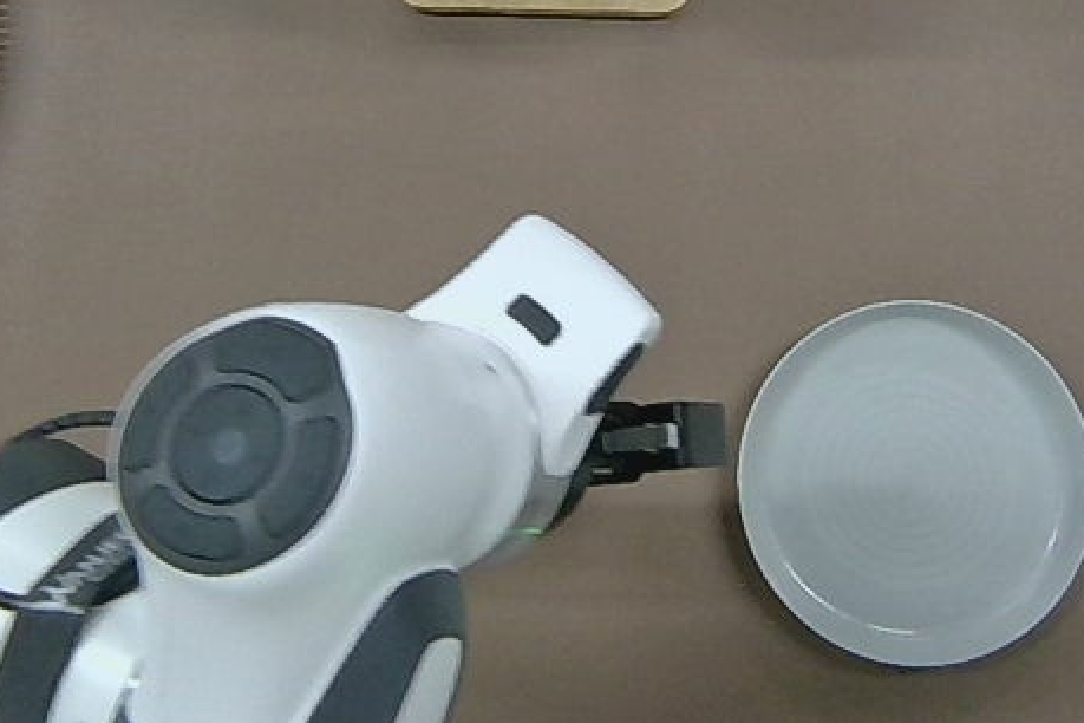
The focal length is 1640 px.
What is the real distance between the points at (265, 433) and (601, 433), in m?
0.24
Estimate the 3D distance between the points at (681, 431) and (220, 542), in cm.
26.2
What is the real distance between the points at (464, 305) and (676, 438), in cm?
12.4
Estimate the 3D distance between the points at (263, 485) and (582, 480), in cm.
22.4
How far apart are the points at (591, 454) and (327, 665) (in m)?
0.20
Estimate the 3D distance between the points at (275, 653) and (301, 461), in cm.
5.7
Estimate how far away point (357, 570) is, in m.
0.45
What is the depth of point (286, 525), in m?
0.42
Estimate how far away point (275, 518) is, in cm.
42.0
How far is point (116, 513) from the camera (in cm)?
43.2
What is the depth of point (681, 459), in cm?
64.4
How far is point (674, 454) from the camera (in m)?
0.64
